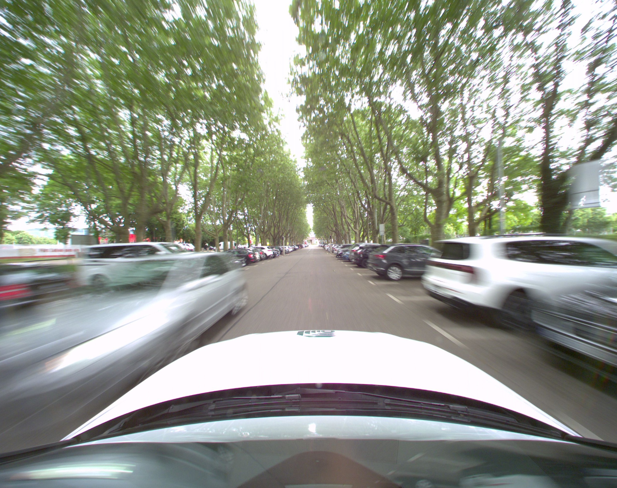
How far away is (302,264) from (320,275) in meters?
6.17

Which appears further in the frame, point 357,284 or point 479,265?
point 357,284

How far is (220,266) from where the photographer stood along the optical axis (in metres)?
4.99

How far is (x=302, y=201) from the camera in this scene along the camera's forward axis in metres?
66.8

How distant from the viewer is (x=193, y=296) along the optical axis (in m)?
3.42

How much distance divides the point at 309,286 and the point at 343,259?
1420 centimetres

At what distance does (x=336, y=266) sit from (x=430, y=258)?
32.7 feet

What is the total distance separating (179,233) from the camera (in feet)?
204

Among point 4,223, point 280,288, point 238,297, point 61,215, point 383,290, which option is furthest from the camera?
point 61,215

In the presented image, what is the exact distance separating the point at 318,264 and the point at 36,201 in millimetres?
28372

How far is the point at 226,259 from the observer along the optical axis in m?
5.03

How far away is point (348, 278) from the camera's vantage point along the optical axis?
9927 mm

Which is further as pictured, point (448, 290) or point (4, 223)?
point (4, 223)

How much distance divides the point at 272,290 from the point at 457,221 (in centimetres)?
4307

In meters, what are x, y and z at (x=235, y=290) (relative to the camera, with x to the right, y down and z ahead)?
(-1.64, 1.00, 4.91)

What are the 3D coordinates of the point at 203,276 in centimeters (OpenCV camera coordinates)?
(-181, 56, 384)

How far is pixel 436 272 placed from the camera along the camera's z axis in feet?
16.2

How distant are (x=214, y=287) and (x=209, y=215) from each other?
4219 centimetres

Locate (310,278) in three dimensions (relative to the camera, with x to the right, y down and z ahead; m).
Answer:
(-0.08, 1.55, 10.10)

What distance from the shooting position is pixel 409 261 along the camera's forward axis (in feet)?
30.9

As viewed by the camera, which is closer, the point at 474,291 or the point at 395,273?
the point at 474,291

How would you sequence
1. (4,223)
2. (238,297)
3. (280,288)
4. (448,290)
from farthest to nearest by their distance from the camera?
(4,223) > (280,288) > (238,297) > (448,290)

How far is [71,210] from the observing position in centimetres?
4048
